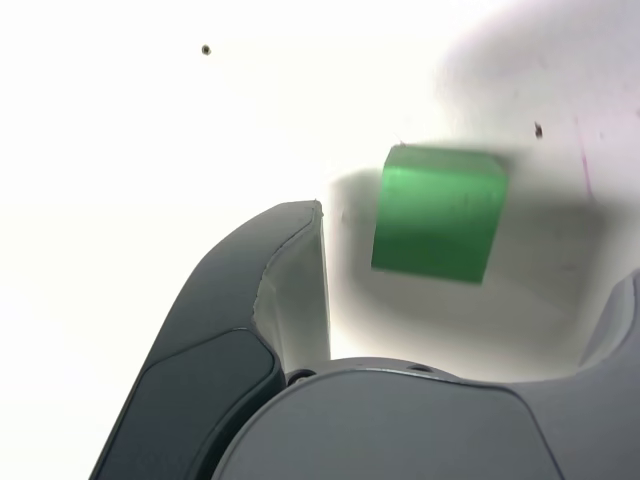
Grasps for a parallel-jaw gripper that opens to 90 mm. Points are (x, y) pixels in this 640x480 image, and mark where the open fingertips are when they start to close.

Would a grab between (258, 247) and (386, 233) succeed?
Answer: No

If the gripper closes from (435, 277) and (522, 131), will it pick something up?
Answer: Yes

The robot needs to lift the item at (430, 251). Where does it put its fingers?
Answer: [[358, 193], [514, 210]]

